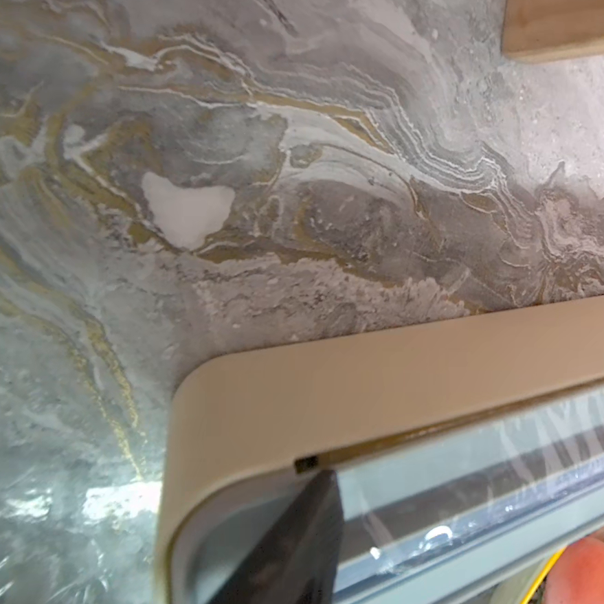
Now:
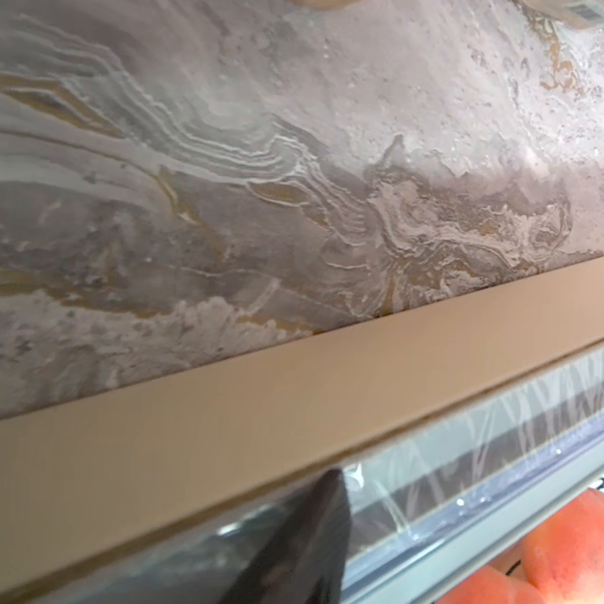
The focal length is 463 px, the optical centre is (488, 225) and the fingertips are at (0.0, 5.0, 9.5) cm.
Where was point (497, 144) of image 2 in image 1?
out of view
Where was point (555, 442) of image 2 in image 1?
out of view
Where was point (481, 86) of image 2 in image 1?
out of view
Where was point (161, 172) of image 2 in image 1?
[411, 180]
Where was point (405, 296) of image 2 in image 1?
[551, 294]
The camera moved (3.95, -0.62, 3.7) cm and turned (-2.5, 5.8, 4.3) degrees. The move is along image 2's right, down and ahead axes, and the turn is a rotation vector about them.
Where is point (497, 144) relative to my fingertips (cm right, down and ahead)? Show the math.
Match in image 1: out of view, so can't triangulate
Estimated depth ~ 18.5 cm
Right of the camera ~ 0.4 cm
Down from the camera ~ -3.0 cm
Offset = (right, down, depth) - fingertips = (0.4, -3.0, 18.5) - (0.0, 5.0, 9.5) = (0.4, -8.0, 9.0) cm
Would closing now pinch that exact spot? no
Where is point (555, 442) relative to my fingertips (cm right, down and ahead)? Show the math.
Match in image 1: out of view, so can't triangulate
Estimated depth ~ 13.6 cm
Right of the camera ~ 2.0 cm
Down from the camera ~ 6.0 cm
Offset = (right, down, depth) - fingertips = (2.0, 6.0, 13.6) - (0.0, 5.0, 9.5) = (2.0, 1.0, 4.1) cm
Would closing now pinch that exact spot? no
